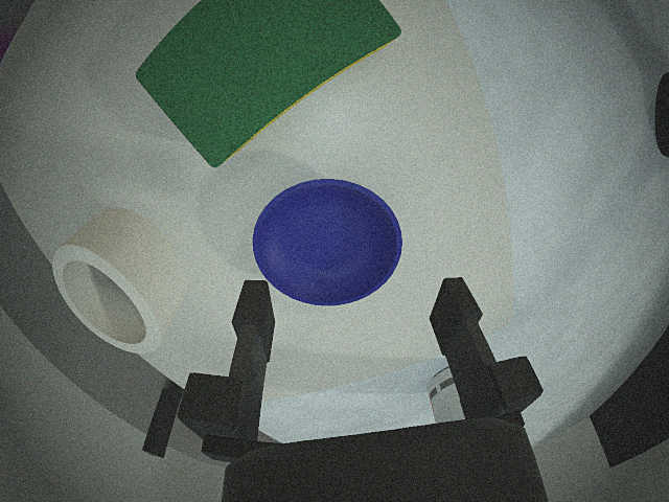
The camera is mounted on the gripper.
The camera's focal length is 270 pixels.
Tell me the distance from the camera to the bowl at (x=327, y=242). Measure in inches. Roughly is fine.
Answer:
6
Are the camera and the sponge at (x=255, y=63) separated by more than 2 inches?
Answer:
yep
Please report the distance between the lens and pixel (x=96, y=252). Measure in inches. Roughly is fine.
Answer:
4
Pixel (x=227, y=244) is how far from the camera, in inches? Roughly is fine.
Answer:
6
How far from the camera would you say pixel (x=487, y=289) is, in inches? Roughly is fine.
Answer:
7
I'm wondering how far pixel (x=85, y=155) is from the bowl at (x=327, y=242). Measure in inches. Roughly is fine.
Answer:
7
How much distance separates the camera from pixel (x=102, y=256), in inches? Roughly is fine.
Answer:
4
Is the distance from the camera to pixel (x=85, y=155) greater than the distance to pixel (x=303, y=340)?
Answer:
nope
